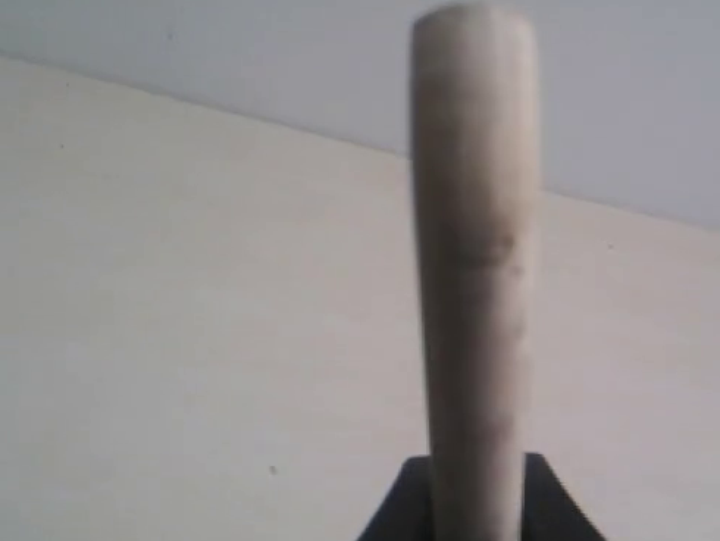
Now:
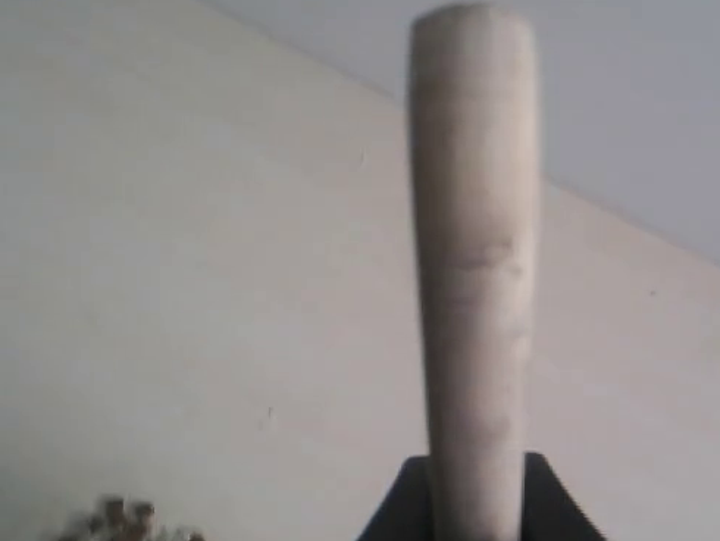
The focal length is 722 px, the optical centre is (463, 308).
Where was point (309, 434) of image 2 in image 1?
[51, 485]
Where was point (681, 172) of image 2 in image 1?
hidden
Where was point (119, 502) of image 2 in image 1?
out of view
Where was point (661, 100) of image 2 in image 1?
[402, 14]
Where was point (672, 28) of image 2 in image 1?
out of view
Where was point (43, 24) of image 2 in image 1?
out of view
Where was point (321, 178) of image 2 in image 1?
[23, 188]
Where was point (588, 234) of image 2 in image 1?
[374, 185]
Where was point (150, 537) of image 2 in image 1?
out of view
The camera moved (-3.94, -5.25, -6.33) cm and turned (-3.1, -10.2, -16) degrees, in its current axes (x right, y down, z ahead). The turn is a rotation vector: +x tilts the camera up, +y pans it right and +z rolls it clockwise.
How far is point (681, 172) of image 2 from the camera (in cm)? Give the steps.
Same point in image 1: hidden, so can't triangulate
Estimated depth ≈ 51.4 cm
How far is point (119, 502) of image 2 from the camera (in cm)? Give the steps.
Same point in image 1: out of view, so can't triangulate
Estimated depth ≈ 33.3 cm
